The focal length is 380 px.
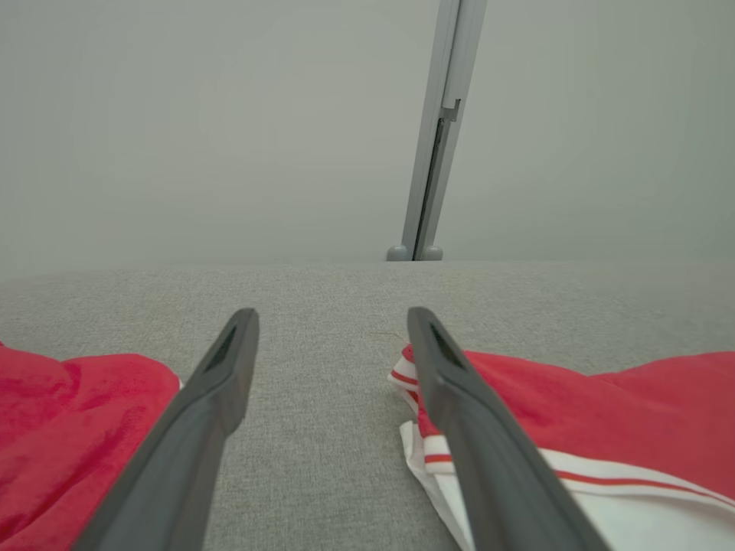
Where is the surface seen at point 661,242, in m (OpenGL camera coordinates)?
(0.634, 0.072, -0.832)

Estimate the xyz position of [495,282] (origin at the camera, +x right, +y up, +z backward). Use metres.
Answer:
(0.126, -0.007, -0.376)

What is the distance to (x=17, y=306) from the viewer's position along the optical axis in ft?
0.918

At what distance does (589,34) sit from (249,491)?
773 millimetres

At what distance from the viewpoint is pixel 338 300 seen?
0.313 m

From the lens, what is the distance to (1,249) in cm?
58.2

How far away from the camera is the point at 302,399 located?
21.0cm

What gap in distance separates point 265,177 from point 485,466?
62.1cm

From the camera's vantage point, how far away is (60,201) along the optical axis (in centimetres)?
57.0

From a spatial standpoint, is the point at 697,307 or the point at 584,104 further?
the point at 584,104

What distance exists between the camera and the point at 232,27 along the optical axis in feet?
1.695

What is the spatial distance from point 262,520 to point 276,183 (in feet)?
1.820

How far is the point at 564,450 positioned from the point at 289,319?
7.52 inches

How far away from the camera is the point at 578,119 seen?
67.4 cm

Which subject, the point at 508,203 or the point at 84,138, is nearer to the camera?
the point at 84,138

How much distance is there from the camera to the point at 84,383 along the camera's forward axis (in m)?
0.179

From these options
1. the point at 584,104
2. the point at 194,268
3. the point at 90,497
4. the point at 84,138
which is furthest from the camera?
the point at 584,104

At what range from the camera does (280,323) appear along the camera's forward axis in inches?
10.88

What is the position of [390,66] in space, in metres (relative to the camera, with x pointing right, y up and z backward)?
(0.035, 0.319, -0.582)

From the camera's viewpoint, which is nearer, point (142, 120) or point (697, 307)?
point (697, 307)

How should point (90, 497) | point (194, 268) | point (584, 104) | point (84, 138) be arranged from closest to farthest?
point (90, 497)
point (194, 268)
point (84, 138)
point (584, 104)

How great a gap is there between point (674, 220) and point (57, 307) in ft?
3.441

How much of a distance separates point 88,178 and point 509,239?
2.496 ft
